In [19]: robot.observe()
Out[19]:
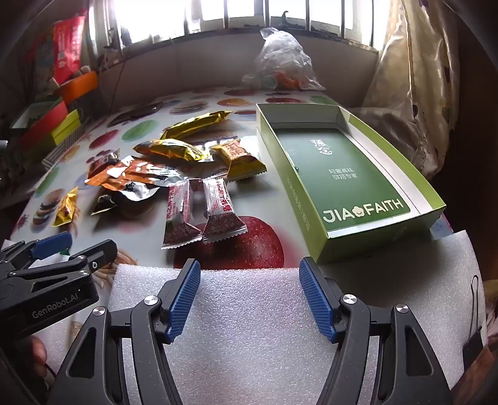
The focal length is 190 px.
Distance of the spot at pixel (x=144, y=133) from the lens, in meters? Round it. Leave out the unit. 0.31
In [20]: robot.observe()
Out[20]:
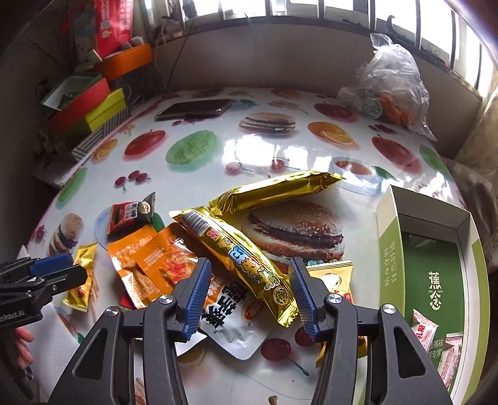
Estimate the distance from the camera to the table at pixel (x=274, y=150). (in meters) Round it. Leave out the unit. 0.25
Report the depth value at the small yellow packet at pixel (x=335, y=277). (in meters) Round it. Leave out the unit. 0.12
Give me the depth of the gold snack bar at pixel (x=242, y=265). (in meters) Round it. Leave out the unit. 0.13
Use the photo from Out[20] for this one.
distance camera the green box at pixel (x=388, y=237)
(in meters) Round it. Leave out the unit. 0.13
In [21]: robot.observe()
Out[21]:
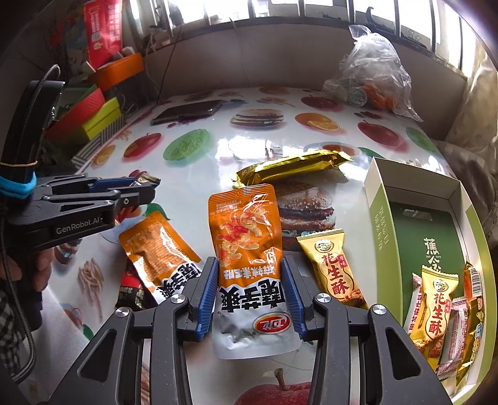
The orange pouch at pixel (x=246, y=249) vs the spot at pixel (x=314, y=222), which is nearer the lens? orange pouch at pixel (x=246, y=249)
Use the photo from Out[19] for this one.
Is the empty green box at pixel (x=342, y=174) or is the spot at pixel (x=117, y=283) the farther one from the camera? empty green box at pixel (x=342, y=174)
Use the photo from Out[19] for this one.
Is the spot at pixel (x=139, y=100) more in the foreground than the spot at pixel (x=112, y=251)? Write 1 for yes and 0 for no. 0
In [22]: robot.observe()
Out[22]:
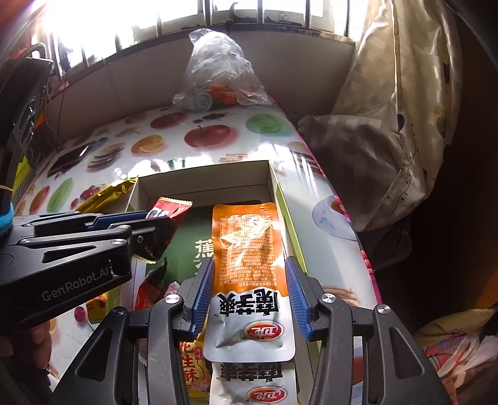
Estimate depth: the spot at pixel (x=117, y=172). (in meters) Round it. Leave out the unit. 0.26
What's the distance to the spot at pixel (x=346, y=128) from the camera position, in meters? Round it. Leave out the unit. 0.42
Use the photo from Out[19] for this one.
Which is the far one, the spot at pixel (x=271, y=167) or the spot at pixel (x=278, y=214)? spot at pixel (x=271, y=167)
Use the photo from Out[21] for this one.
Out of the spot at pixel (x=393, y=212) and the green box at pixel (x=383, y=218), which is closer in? green box at pixel (x=383, y=218)
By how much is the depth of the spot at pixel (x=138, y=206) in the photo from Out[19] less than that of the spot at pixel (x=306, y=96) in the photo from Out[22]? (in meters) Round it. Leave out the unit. 0.32
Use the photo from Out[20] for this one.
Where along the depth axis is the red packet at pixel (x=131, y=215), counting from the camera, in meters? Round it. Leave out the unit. 0.18
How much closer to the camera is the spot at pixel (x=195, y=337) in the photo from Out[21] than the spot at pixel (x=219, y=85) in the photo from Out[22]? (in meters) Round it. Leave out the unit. 0.28
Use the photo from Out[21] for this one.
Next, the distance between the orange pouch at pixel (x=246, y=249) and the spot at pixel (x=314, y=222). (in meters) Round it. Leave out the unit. 0.08
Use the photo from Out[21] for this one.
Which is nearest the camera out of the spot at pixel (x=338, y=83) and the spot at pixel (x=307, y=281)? spot at pixel (x=307, y=281)
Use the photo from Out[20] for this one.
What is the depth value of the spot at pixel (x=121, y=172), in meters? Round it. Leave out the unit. 0.25
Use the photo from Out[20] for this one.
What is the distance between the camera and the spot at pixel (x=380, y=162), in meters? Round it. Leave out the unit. 0.22
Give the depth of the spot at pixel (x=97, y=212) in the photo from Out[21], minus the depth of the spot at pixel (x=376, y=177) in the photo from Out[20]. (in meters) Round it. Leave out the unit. -0.11
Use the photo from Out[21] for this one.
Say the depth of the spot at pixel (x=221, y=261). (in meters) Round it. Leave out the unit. 0.12
